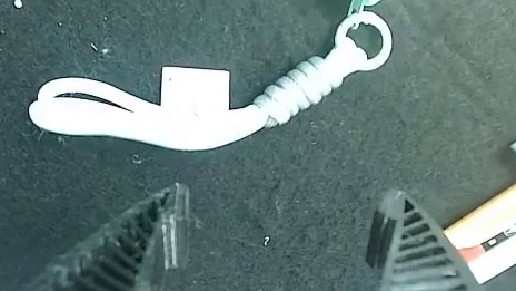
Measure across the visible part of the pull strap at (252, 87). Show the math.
Physical size ~ 15.2 cm
Opposite edges: (51, 131), (388, 58)
Apparent size = sqrt((388 - 51)**2 + (131 - 58)**2) = 345 px
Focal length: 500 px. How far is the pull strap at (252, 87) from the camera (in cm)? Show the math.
Depth = focal length * physical size / apparent size = 500 * 15.2 / 345 = 22.0 cm
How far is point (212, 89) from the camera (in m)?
0.221
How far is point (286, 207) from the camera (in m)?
0.239
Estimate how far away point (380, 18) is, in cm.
21.9
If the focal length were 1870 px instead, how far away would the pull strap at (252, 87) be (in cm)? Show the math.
Depth = focal length * physical size / apparent size = 1870 * 15.2 / 345 = 82.4 cm
